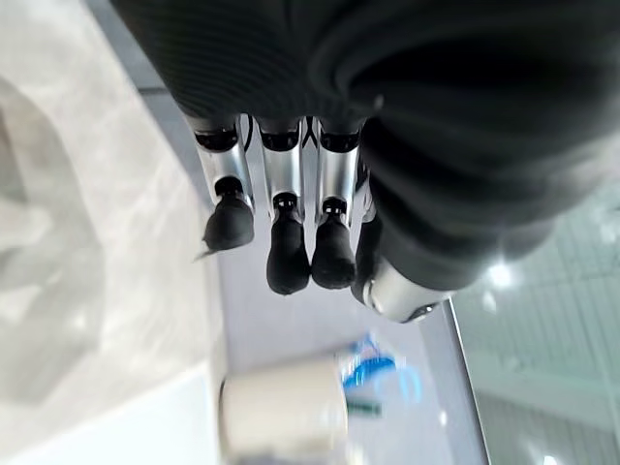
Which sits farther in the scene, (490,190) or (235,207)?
(235,207)

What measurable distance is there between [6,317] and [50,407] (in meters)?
0.045

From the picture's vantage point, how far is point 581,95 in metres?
0.047

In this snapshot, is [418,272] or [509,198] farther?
[418,272]

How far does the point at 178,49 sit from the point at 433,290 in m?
0.101

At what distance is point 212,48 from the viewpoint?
6.6 cm

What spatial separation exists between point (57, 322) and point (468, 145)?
7.47 inches

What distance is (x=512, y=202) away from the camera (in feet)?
0.214

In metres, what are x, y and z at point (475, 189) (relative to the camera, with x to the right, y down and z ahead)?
(0.034, -0.013, 0.066)

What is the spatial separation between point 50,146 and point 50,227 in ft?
0.149

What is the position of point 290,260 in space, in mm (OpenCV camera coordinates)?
(-12, 4, 137)

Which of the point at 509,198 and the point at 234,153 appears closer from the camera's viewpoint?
the point at 509,198

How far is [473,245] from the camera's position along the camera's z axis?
8.1 cm

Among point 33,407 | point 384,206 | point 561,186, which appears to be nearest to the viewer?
point 561,186

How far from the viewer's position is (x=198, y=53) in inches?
2.67

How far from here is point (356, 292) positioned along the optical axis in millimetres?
143

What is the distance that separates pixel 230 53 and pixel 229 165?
2.62 inches

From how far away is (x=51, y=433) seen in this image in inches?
5.28

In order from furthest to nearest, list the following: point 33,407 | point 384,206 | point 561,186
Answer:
point 33,407 → point 384,206 → point 561,186

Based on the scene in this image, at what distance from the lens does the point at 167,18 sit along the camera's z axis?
61mm

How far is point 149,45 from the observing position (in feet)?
0.221

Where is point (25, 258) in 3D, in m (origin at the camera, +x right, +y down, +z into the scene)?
(-0.133, 0.003, 0.137)

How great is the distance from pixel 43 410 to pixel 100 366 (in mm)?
41
